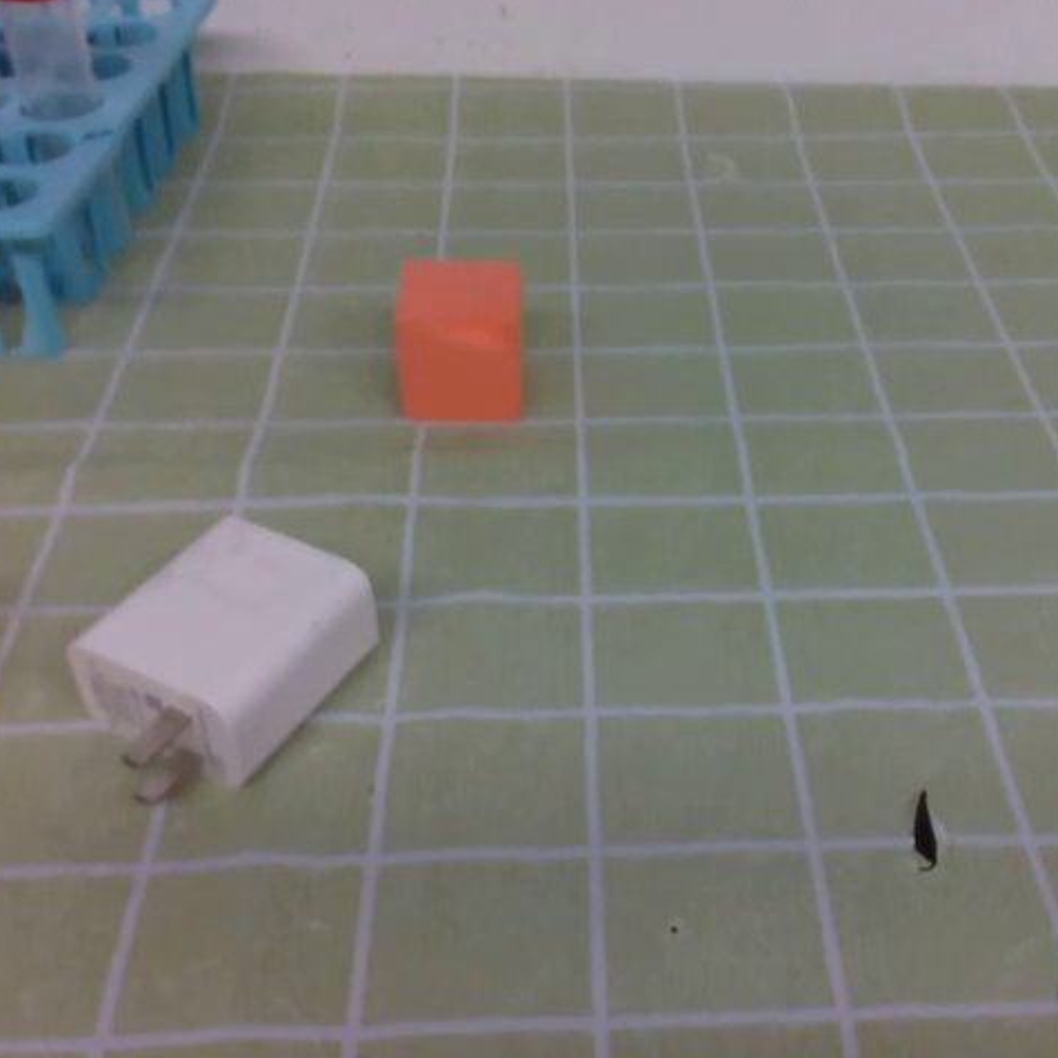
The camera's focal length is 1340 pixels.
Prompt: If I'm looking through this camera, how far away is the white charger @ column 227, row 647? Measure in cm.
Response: 31.0

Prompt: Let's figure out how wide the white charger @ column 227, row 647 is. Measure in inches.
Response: 2.6

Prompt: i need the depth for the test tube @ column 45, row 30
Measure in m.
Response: 0.454

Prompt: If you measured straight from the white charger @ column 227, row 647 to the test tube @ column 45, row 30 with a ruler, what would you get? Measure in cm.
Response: 26.4

